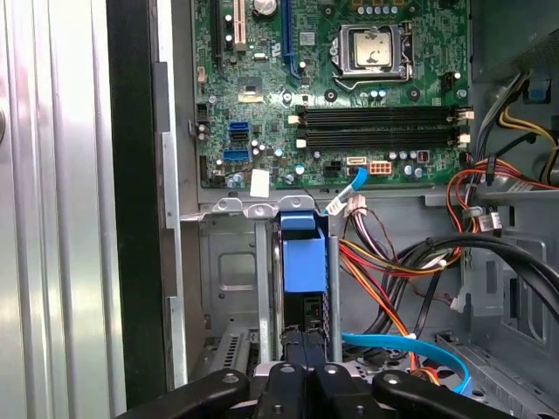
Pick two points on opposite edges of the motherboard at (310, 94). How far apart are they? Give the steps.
Real size: about 24.6 cm
Edge pixels: (196, 94), (467, 94)
Size in pixels = 467 - 196 = 271 px
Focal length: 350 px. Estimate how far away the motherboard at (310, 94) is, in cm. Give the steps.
Distance = focal length * real size / size in pixels = 350 * 24.6 / 271 = 31.8 cm
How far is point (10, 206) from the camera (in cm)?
32.7
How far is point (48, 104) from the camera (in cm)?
32.6
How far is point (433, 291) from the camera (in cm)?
32.0
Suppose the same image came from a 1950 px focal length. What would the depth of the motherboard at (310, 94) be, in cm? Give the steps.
Distance = focal length * real size / size in pixels = 1950 * 24.6 / 271 = 177.0 cm
